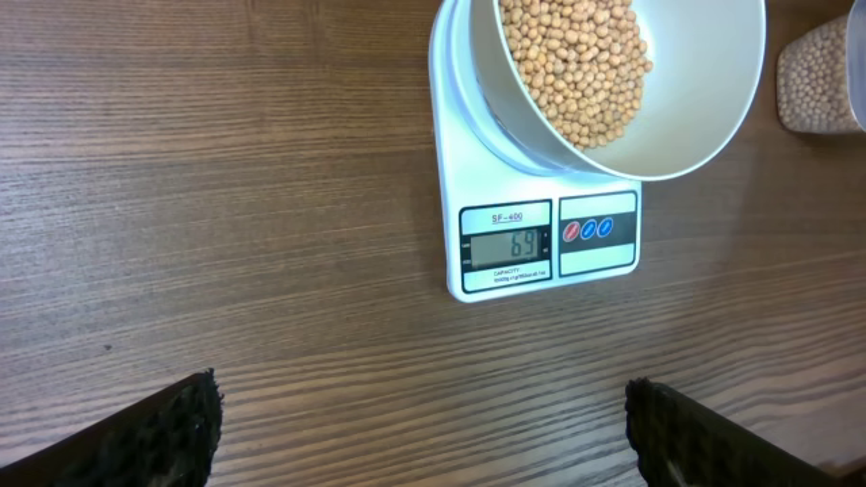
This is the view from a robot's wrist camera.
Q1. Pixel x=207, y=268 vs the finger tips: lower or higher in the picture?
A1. Higher.

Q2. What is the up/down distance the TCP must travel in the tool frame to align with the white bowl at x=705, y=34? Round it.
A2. 7 centimeters up.

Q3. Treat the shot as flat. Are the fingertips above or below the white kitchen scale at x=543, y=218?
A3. Below.

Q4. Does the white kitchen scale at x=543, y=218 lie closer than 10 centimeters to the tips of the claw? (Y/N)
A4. N.

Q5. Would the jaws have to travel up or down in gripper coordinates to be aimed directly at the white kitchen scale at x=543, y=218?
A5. Down.

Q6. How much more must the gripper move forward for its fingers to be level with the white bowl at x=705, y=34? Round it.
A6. About 22 centimeters.

